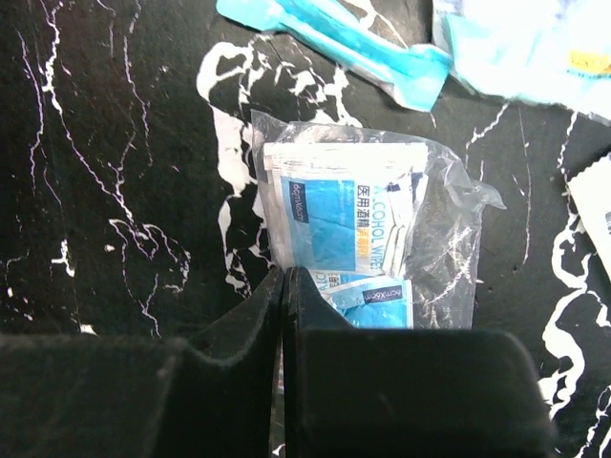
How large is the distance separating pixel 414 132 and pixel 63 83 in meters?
0.12

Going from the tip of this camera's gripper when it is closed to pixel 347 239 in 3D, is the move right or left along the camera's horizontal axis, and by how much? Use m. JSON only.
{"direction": "right", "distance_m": 0.023}

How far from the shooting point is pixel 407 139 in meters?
0.13

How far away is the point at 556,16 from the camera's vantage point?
0.363 feet

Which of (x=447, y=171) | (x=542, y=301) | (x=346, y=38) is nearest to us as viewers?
(x=346, y=38)

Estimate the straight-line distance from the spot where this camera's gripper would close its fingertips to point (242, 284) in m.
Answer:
0.02

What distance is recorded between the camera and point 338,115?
0.13 meters

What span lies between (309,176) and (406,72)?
0.04 metres

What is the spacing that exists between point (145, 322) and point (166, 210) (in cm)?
5.4

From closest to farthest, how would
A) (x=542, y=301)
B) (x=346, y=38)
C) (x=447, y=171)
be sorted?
(x=346, y=38) → (x=447, y=171) → (x=542, y=301)

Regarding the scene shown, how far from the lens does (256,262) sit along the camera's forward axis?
0.15 metres

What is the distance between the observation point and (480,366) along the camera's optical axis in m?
0.03

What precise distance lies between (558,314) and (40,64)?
22.0cm

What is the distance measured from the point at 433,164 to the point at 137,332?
14.1 cm

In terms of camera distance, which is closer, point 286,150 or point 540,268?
point 286,150

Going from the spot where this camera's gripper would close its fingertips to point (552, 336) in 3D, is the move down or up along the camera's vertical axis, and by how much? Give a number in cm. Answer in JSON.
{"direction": "down", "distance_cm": 2.9}

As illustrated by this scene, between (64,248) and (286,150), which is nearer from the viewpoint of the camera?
(286,150)

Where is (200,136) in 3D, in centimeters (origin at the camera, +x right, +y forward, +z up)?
(-3.7, 13.3, 3.4)

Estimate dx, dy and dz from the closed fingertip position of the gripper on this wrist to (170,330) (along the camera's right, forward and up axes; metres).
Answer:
(-0.051, 0.014, -0.026)

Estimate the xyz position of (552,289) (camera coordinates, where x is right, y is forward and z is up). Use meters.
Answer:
(0.103, 0.156, -0.024)

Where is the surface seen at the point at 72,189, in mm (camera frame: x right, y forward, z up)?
(-88, 140, 16)

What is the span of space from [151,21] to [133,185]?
56 millimetres

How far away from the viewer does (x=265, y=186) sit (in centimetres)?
13.4

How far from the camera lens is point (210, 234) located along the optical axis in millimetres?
147

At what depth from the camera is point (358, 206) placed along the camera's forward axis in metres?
0.13

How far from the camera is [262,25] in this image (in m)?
0.12
